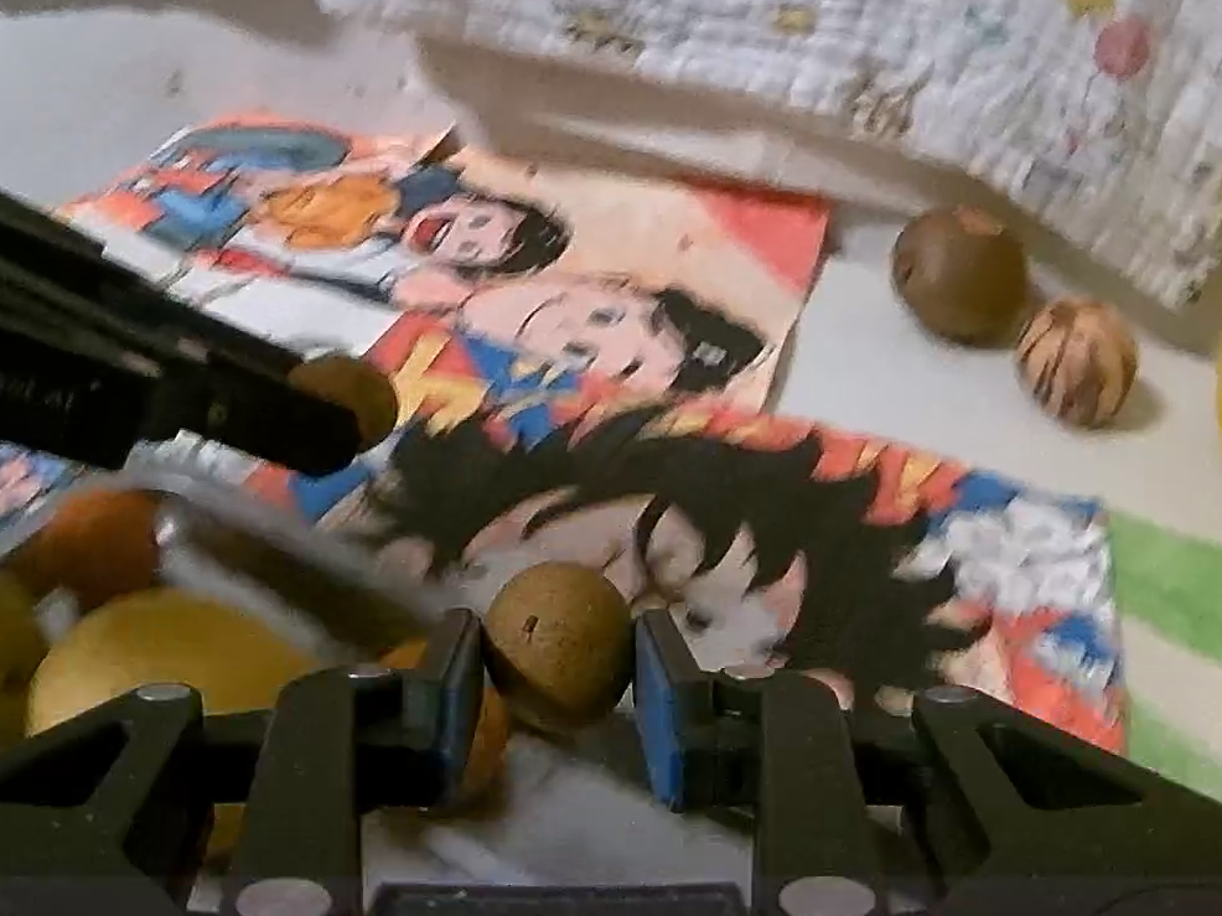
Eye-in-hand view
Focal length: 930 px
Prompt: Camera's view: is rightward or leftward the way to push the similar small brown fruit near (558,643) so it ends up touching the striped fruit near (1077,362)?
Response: Rightward

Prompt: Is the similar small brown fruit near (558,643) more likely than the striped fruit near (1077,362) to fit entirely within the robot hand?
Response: Yes

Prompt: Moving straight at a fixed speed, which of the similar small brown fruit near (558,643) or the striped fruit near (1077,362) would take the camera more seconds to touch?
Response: The striped fruit

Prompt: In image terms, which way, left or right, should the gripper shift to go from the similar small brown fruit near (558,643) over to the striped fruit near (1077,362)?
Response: Right

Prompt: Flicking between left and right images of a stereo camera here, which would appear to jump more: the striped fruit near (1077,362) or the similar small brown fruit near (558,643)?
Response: The similar small brown fruit

